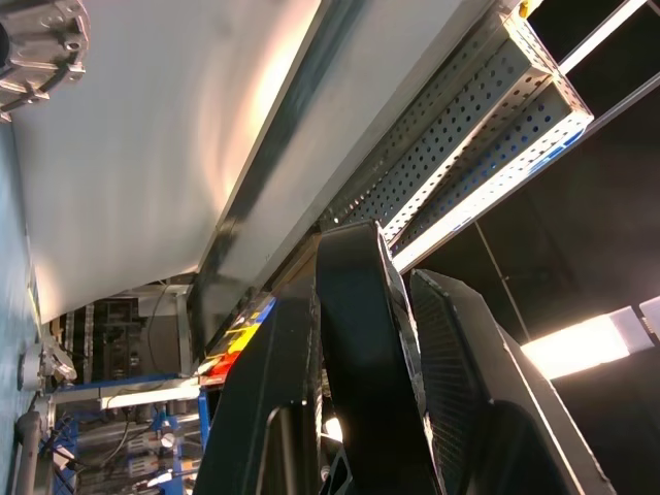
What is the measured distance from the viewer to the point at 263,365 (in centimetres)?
6.7

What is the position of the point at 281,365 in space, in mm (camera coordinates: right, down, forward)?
(-8, 19, 66)

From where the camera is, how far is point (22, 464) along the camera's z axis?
0.69 meters

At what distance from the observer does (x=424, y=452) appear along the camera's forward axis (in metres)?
0.08

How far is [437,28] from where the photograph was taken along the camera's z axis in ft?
1.88

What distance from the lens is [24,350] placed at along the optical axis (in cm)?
92.1

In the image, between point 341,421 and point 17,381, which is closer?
point 341,421

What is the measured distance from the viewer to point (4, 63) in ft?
0.38

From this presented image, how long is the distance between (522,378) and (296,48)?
0.83 metres

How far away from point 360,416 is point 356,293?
0.03 meters

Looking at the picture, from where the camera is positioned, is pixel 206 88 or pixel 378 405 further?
pixel 206 88

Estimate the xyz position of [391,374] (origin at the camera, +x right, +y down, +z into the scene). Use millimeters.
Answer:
(12, 25, 81)

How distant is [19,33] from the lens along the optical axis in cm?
10.9

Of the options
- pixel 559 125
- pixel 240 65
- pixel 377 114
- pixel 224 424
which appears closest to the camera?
pixel 224 424

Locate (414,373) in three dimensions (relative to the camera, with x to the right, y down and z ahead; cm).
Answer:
(1.7, 2.5, 8.3)

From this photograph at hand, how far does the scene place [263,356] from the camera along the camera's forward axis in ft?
0.23

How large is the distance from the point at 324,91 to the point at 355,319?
71.0 centimetres

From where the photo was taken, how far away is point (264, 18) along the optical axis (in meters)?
0.71

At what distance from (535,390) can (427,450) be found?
0.03m

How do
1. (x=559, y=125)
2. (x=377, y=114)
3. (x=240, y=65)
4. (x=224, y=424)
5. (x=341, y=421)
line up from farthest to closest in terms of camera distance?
1. (x=240, y=65)
2. (x=377, y=114)
3. (x=559, y=125)
4. (x=341, y=421)
5. (x=224, y=424)

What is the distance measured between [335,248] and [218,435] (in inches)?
2.15

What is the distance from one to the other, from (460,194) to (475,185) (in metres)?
0.03

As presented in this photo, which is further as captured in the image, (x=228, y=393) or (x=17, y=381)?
(x=17, y=381)
